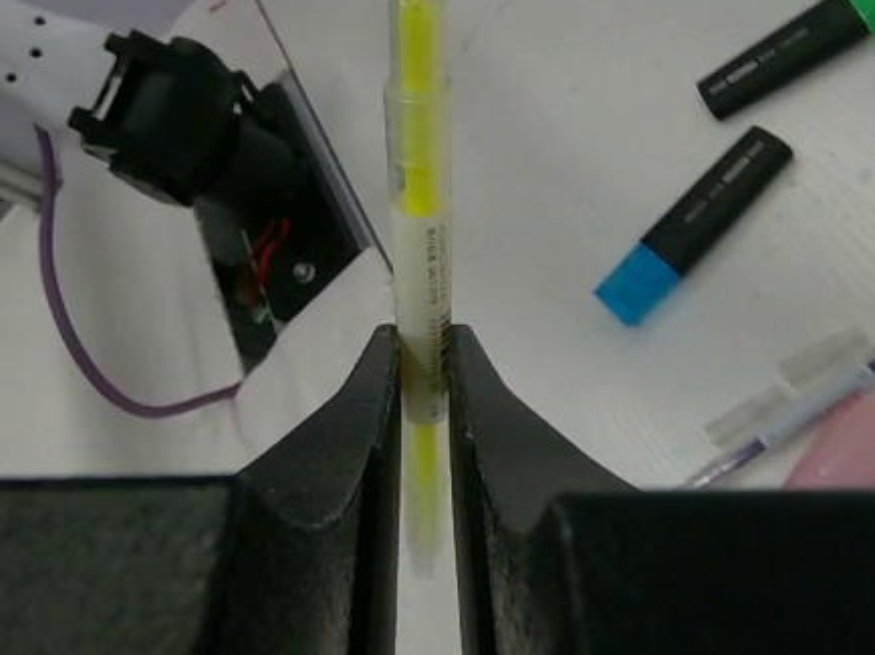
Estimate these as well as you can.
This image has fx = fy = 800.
### will need to grip the blue highlighter near 692,228, how wide is it
[centimeters] Leave out the unit.
2.4

### The green highlighter near 823,33 is how far from the thin pen near 823,396 in centimeters? Leave out the unit.
15.7

### Can you estimate how far the blue highlighter near 692,228 is from the pink eraser near 853,444 in centimeters? Leave out the unit.
10.8

### Which is farther out, the yellow pen near 416,138 or the pink eraser?
pink eraser

